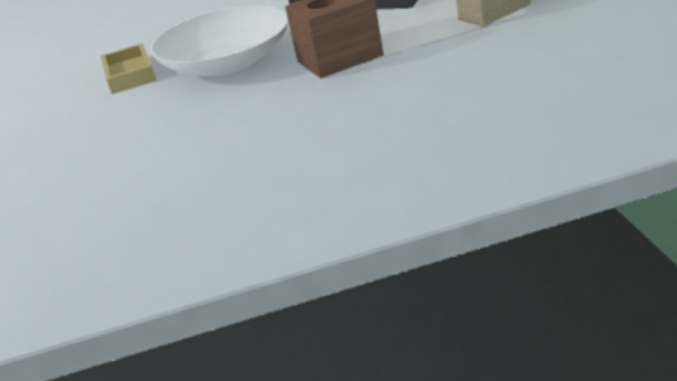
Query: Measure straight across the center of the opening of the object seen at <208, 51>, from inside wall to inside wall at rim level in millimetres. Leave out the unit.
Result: 156
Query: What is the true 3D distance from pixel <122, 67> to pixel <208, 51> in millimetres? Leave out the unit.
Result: 108
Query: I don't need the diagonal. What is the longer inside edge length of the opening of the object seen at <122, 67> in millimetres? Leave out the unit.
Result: 77
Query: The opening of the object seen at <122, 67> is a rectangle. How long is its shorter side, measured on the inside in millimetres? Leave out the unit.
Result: 43
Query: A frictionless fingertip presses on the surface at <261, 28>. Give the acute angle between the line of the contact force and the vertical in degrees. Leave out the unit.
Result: 38
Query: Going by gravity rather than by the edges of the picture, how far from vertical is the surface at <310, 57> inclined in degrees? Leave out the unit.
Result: 1
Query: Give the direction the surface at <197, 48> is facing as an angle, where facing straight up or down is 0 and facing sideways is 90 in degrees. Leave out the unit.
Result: 32
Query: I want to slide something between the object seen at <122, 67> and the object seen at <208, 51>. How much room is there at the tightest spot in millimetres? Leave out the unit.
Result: 13
